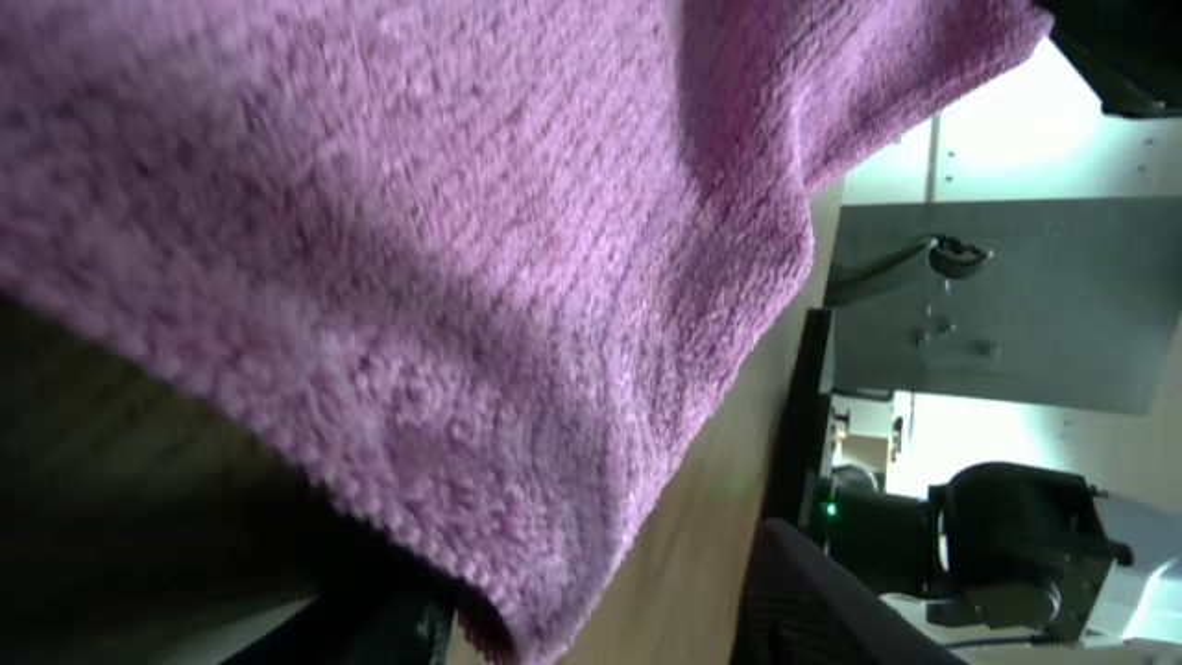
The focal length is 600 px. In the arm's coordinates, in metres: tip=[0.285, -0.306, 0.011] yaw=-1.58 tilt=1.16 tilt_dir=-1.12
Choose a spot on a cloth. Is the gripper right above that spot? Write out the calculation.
Cloth: pixel (420, 218)
Spot straight below the gripper: (519, 531)
Gap right in the picture ≈ -0.014 m
Gap up in the picture ≈ 0.050 m
Picture right, in the arm's axes = (cos(yaw), sin(yaw)) = (cos(-1.58), sin(-1.58)) = (-0.009, -1.000)
Picture up, in the arm's axes = (-sin(yaw), cos(yaw)) = (1.000, -0.009)
Move = gap right × picture right + gap up × picture up = -0.014 × (-0.009, -1.000) + 0.050 × (1.000, -0.009) = (0.050, 0.014) m
Goal = tip + move = (0.285, -0.306) + (0.050, 0.014) = (0.335, -0.292) m
Length of the move = √(0.050² + 0.014²) = 0.052 m
Lined up (within 0.02 m)? 0.052 ≥ 0.02, so no
